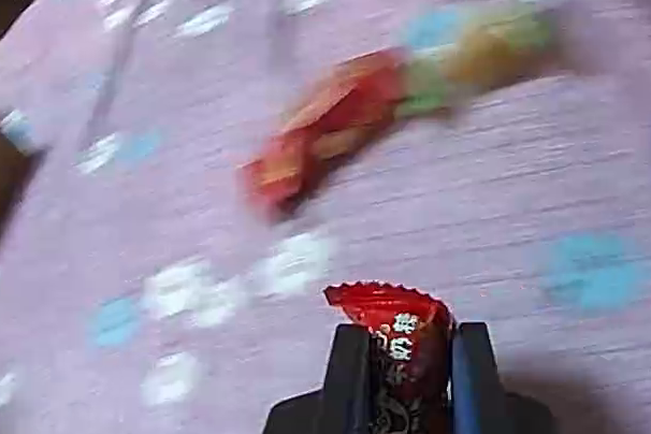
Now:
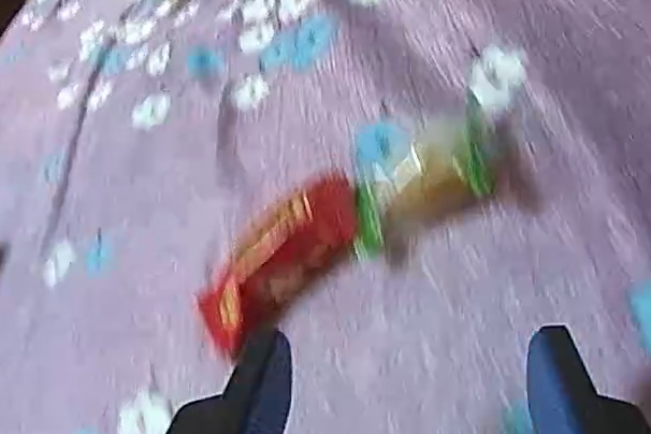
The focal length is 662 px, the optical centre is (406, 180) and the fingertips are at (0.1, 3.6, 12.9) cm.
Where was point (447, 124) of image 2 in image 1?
[498, 13]
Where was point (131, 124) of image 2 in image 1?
[183, 33]
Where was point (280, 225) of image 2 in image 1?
[329, 95]
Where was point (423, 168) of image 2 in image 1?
[475, 47]
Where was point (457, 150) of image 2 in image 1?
[507, 33]
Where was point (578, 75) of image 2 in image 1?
out of view
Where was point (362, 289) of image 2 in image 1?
[410, 148]
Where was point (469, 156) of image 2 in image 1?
[520, 37]
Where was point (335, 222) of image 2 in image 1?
[387, 86]
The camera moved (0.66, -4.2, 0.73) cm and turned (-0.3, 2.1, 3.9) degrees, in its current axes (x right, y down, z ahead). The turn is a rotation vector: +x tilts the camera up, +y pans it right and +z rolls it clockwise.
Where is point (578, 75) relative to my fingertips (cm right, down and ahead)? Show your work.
Same point in image 1: out of view, so can't triangulate
Depth ≈ 19.8 cm
Right of the camera ≈ 5.3 cm
Down from the camera ≈ -3.2 cm
From the fingertips = (right, down, depth) − fingertips = (5.3, -3.2, 19.8) − (0.1, 3.6, 12.9) = (5.2, -6.8, 6.9) cm
Between the fingers? no
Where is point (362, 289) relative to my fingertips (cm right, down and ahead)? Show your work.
Same point in image 1: (410, 148)
Lens distortion: small
With the camera's turn undone = (410, 148) rotated by (0.3, -2.1, -3.9) degrees = (383, 145)
Parallax in y = 145 − 289 = -144 px
Pixels from centre = 145 − 180 = -35 px
Depth = (focal length × move down − pixels from centre × move ahead) / parallax = (662 × (-4.2) − (-35) × 0.73) / (-144) = (-2780.4 − (-25.55)) / (-144) = -2754.85 / (-144) = 19.1 cm
Right of the camera = (x − centre x) × depth / focal length = (362 − 406) × 19.1 / 662 = -1.3 cm
Down from the camera = (y − centre y) × depth / focal length = (289 − 180) × 19.1 / 662 = 3.1 cm
From the fingertips = (right, down, depth) − fingertips = (-1.3, 3.1, 19.1) − (0.1, 3.6, 12.9) = (-1.4, -0.5, 6.2) cm
Between the fingers? no
